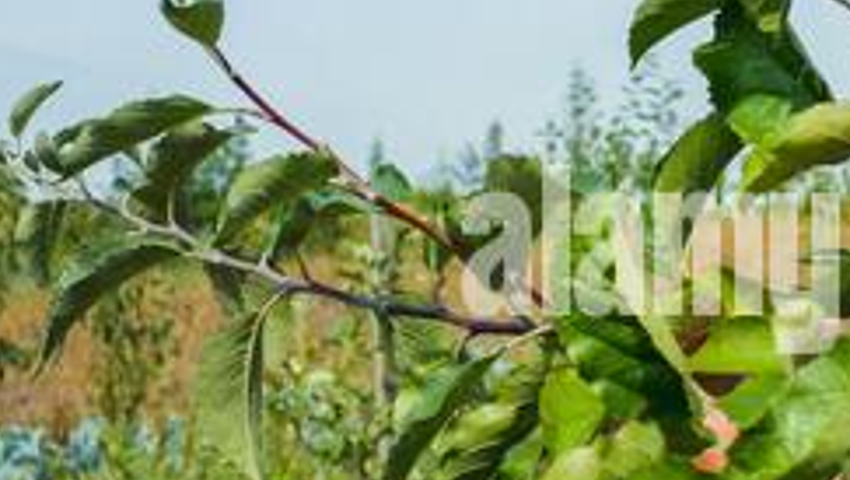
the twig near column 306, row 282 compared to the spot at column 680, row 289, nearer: the spot at column 680, row 289
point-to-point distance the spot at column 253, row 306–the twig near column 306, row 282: 0.04m
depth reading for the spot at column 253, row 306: 1.39m
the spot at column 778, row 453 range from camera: 0.99m
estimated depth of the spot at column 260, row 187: 1.34m
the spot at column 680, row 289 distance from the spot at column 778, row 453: 0.20m
